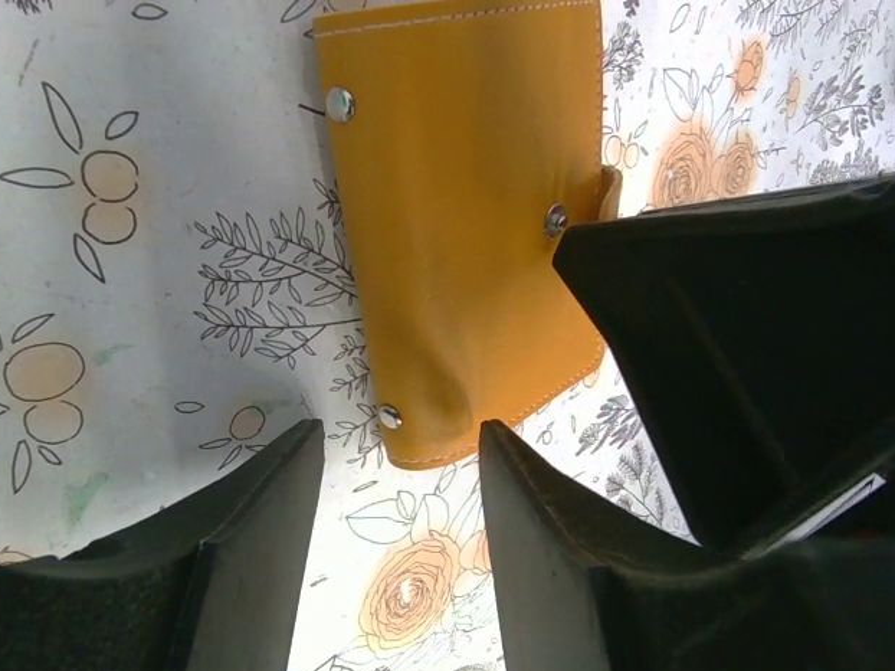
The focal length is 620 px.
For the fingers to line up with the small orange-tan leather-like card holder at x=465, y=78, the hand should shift 14 millimeters to the right.
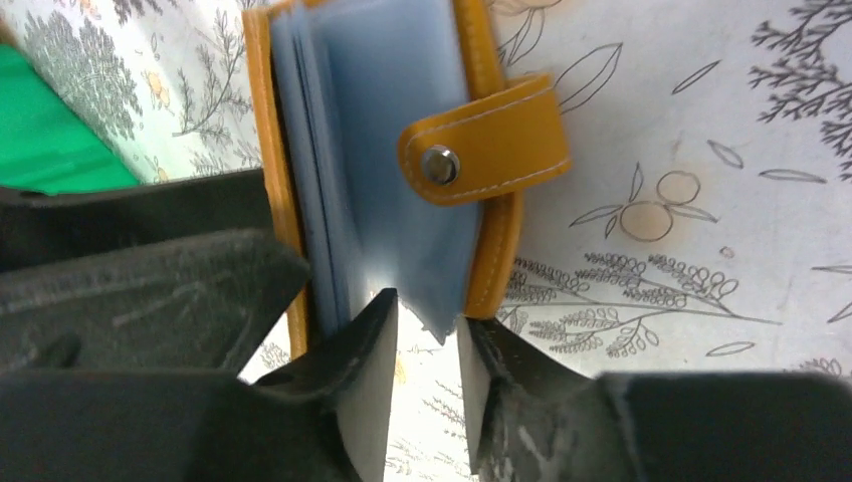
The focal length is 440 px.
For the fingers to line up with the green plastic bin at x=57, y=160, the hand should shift 211 millimeters to the left.
